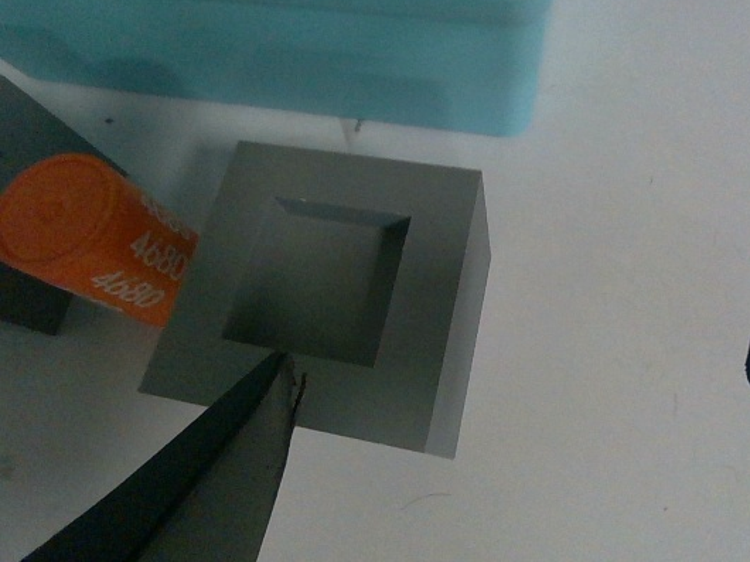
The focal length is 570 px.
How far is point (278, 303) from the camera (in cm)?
18.6
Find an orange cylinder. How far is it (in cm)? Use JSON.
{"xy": [79, 228], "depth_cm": 18.4}
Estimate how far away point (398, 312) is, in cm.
17.1
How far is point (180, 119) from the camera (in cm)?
31.3
